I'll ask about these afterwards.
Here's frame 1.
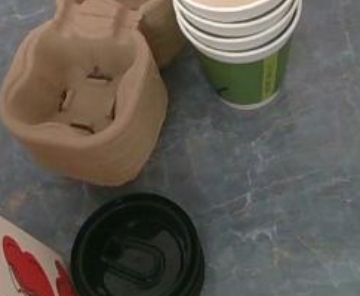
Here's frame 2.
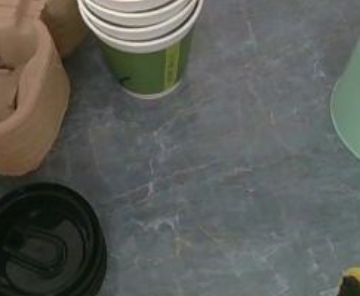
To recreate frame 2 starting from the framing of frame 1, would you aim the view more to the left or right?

Right.

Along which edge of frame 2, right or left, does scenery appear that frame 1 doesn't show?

Right.

